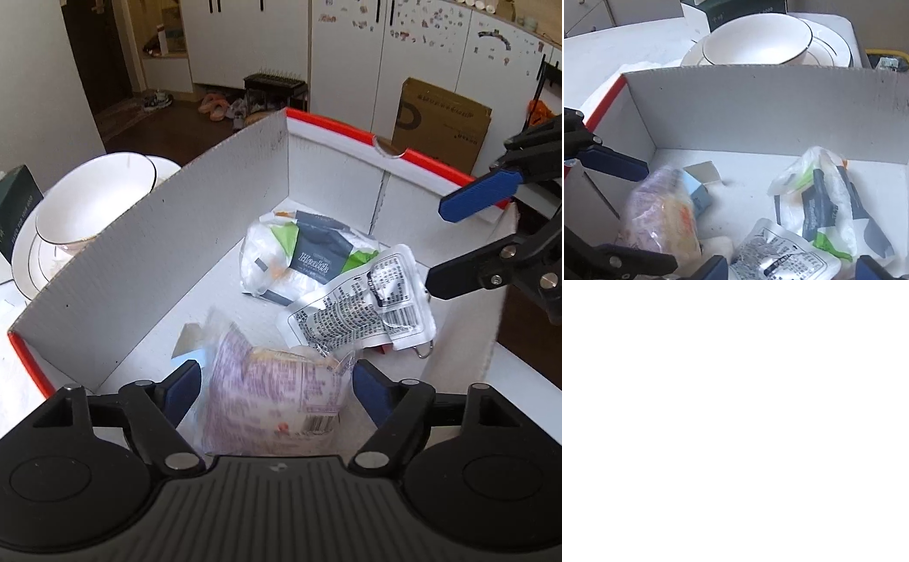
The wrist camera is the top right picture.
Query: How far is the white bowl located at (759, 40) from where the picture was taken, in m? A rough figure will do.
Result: 0.38 m
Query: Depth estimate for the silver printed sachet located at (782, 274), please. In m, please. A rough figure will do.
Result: 0.20 m
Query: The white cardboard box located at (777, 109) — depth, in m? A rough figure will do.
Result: 0.30 m
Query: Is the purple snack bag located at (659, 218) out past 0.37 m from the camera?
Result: no
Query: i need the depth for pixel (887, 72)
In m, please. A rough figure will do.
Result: 0.24 m
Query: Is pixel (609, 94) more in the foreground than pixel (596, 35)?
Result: yes
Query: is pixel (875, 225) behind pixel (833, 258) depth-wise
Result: yes
